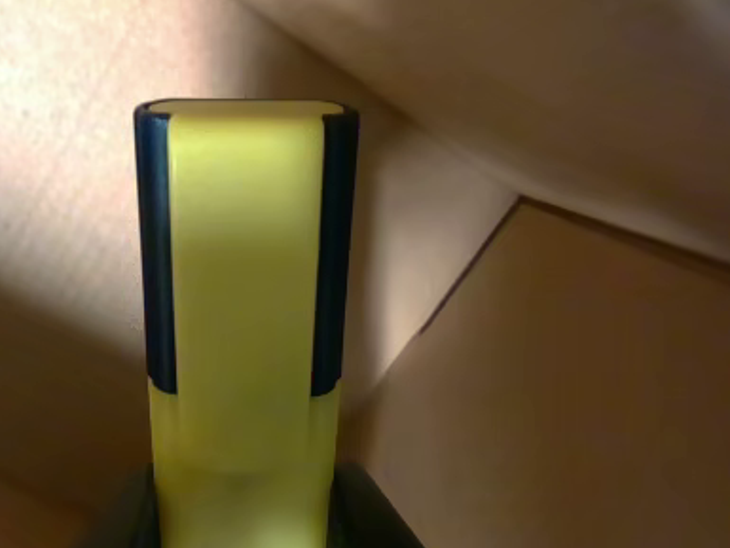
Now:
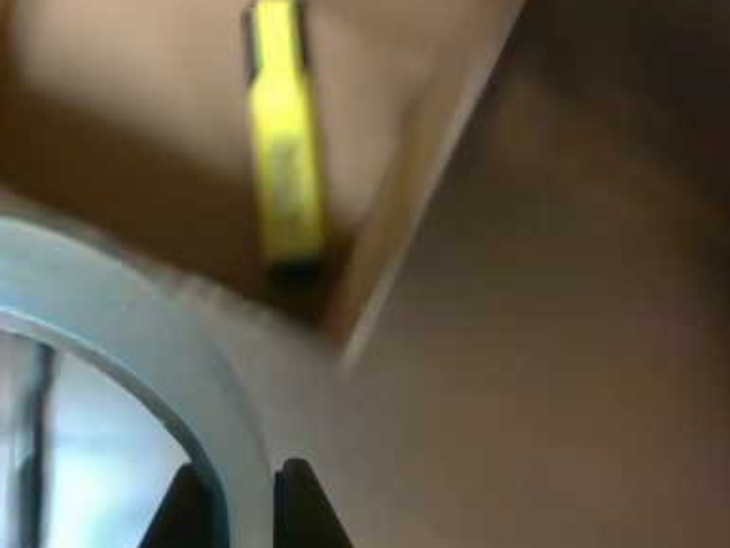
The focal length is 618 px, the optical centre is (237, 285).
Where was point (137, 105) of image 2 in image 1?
out of view
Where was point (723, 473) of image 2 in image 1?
out of view
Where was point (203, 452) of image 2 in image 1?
moved
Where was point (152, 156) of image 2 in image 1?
out of view
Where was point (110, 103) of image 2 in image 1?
out of view
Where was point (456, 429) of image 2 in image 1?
out of view
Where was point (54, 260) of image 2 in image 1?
moved
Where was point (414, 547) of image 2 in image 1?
out of view
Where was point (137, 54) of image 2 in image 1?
out of view
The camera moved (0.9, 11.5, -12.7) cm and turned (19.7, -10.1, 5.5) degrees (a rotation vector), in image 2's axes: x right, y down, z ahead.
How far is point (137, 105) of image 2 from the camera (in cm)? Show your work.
In image 1: out of view, so can't triangulate
Estimated depth ≈ 26.8 cm
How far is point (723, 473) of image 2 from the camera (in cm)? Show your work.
In image 1: out of view, so can't triangulate
Estimated depth ≈ 25.6 cm
